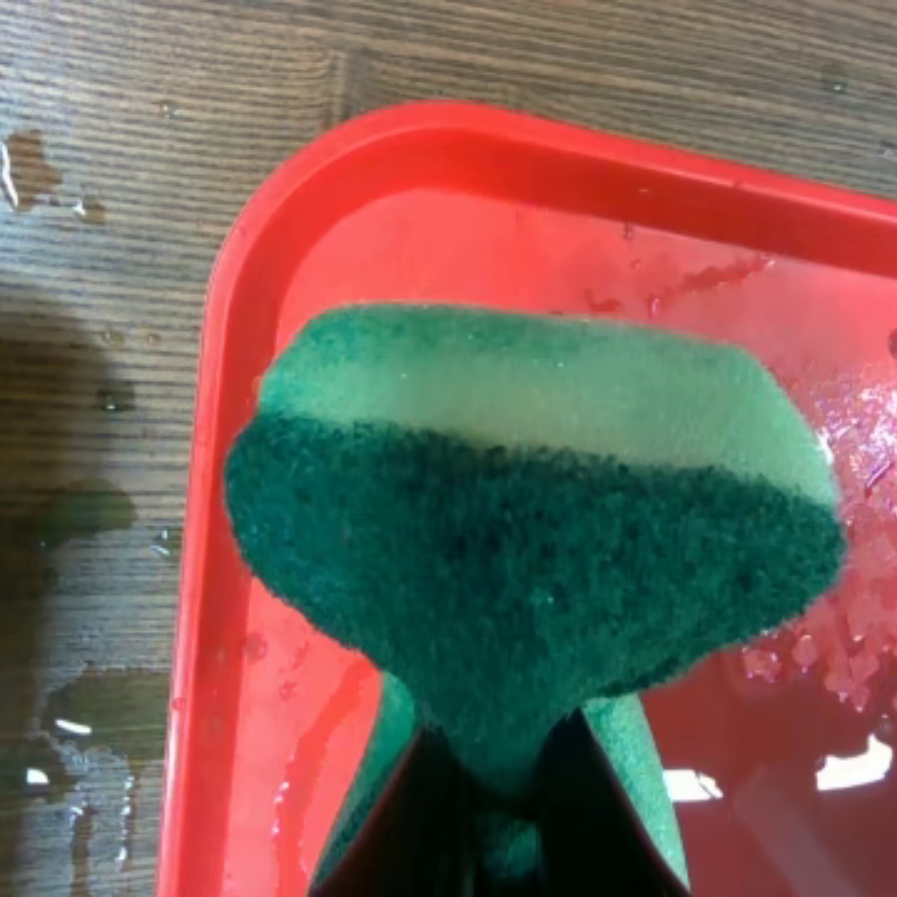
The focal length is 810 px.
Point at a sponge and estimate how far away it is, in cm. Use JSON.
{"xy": [534, 487], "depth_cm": 6.9}
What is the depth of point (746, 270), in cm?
19.3
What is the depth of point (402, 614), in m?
0.07
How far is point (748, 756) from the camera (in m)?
0.23
